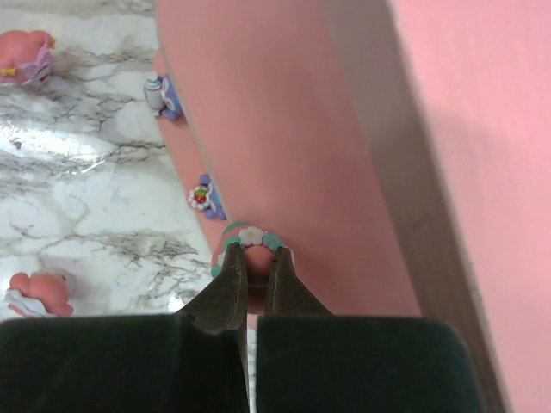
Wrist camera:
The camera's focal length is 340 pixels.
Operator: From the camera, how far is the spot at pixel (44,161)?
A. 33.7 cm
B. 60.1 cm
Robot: A
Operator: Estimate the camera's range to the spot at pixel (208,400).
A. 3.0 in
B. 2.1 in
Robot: B
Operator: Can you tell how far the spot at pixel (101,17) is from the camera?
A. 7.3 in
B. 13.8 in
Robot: B
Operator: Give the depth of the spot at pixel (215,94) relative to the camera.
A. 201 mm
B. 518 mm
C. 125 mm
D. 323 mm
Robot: A
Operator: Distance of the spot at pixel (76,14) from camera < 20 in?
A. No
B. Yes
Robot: B
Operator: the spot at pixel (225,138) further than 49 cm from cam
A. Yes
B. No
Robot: B
